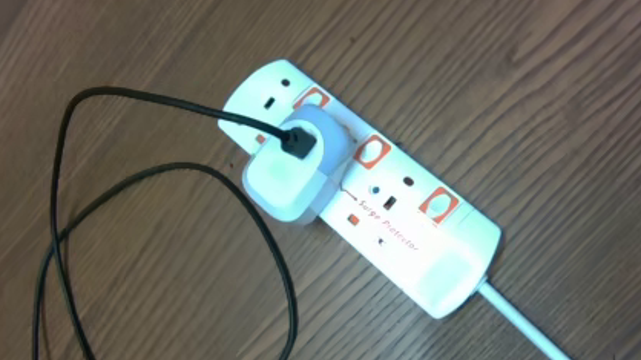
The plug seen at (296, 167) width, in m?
0.067 meters.
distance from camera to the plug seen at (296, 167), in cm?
29.0 centimeters.
